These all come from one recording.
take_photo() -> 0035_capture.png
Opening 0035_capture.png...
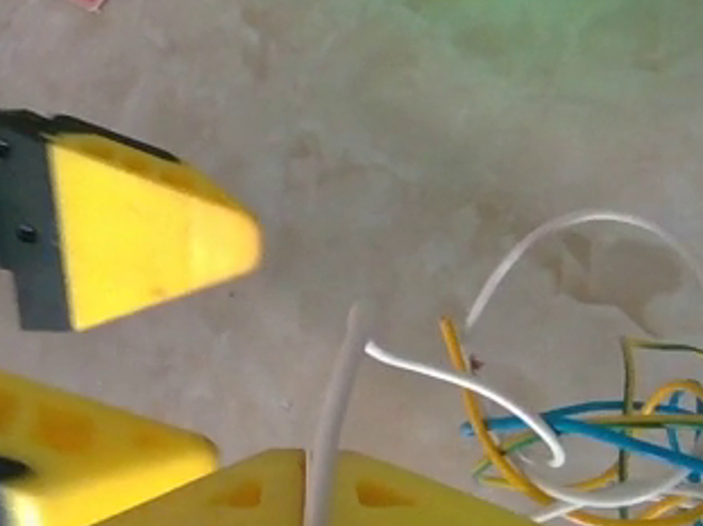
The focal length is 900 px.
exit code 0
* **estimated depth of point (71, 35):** 20.2 inches
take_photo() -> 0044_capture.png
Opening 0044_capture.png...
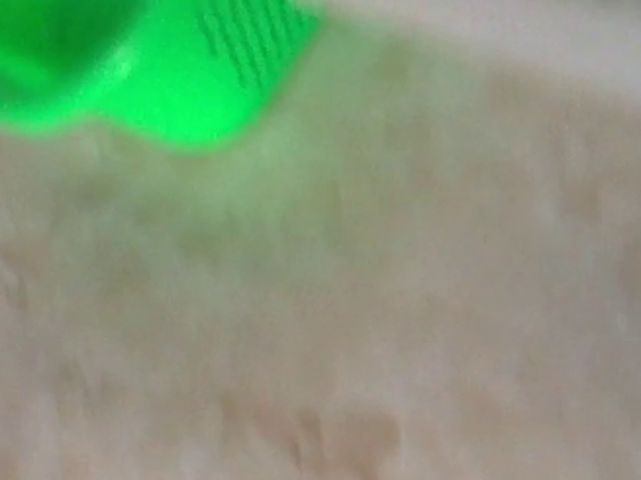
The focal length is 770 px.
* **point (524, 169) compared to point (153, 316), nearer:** Point (524, 169)
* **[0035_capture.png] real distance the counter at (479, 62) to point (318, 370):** 5.3 inches
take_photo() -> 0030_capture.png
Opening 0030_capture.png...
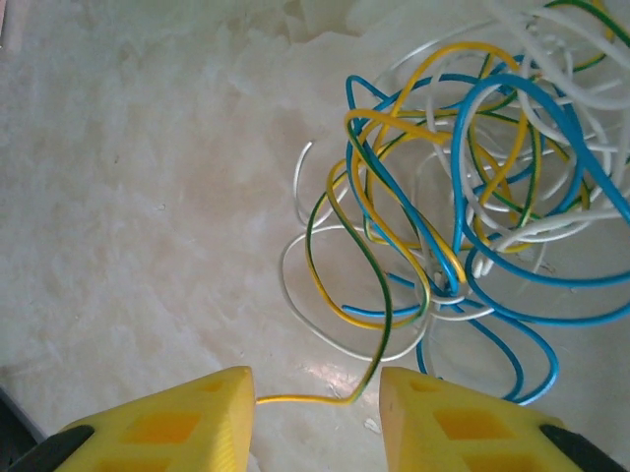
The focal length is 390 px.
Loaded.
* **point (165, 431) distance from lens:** 2.7 inches
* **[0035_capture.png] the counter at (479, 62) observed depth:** 13.7 inches
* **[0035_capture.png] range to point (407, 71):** 14.4 inches
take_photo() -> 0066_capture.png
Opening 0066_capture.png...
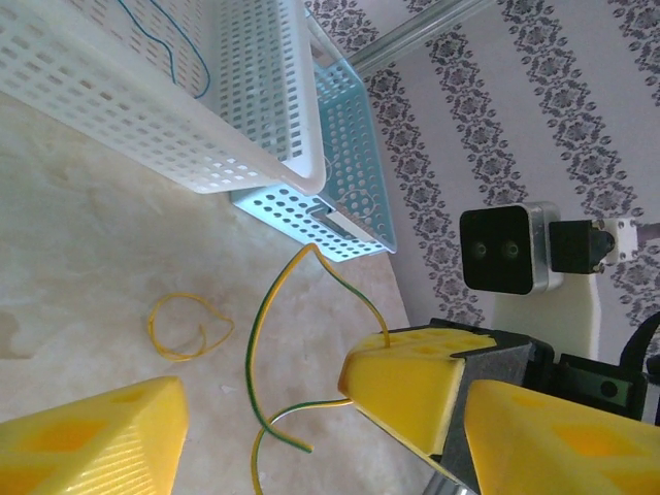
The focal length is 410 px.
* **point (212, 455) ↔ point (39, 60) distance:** 10.0 inches
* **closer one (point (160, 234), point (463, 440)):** Point (463, 440)
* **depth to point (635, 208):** 23.5 inches
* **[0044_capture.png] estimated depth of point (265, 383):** 11.2 inches
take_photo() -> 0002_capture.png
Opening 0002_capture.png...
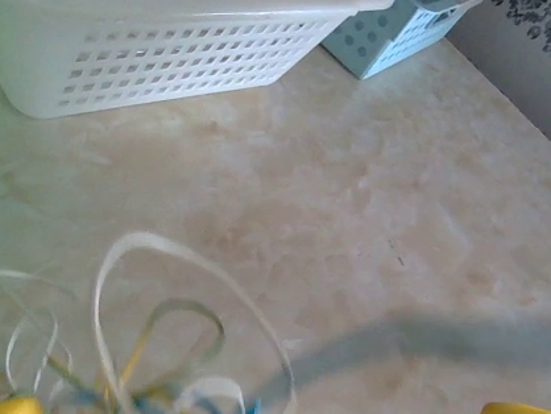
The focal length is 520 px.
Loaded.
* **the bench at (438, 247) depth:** 14.8 inches
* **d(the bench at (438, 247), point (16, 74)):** 11.3 inches
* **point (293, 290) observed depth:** 11.6 inches
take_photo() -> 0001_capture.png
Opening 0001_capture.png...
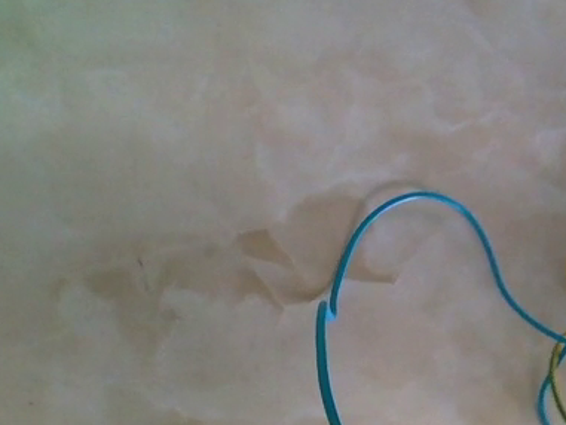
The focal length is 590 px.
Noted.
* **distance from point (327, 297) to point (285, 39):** 2.8 inches
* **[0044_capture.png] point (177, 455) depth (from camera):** 11.5 inches
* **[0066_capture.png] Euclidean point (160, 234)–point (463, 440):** 9.7 inches
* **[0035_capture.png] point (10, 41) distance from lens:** 21.5 inches
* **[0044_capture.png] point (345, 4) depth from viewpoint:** 7.6 inches
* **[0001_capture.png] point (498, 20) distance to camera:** 7.7 inches
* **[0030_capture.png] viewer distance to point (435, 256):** 4.7 inches
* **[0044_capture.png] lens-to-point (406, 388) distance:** 10.1 inches
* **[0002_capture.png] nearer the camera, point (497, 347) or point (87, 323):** Point (87, 323)
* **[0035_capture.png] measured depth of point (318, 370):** 13.2 inches
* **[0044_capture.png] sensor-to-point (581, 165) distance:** 10.2 inches
